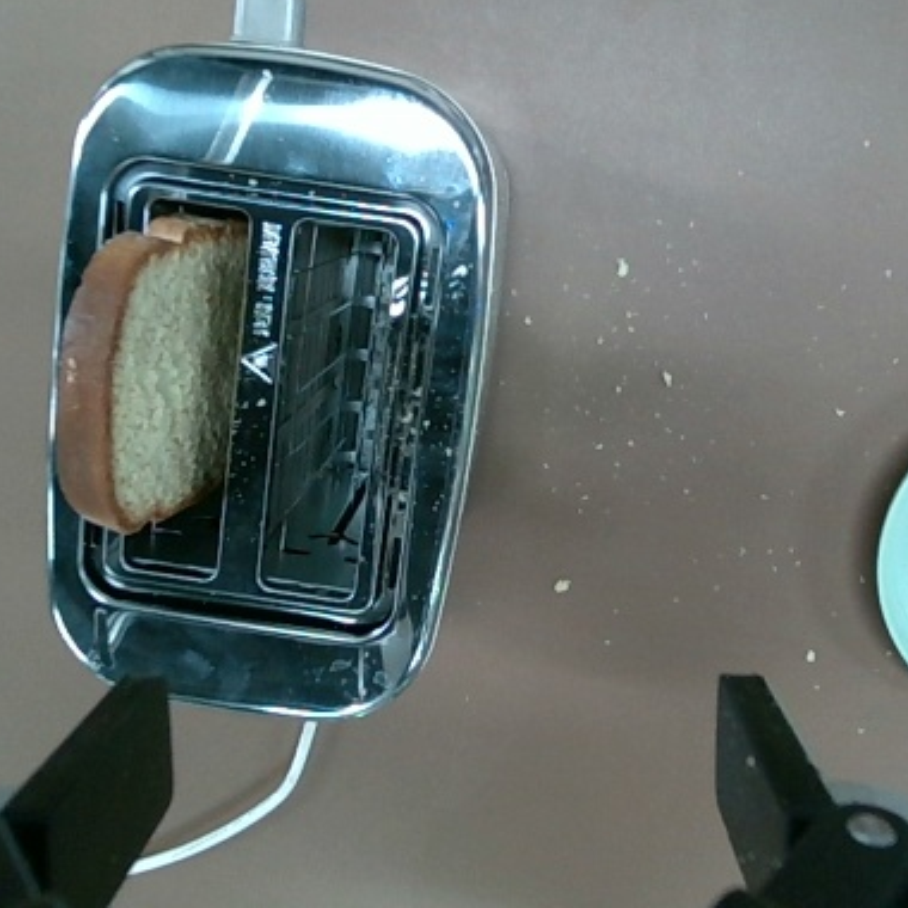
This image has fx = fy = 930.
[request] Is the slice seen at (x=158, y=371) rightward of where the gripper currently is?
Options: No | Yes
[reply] No
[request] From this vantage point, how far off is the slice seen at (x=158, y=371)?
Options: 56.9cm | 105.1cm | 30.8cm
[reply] 30.8cm
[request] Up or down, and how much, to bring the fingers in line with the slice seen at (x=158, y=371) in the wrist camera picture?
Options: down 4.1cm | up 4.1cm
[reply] up 4.1cm
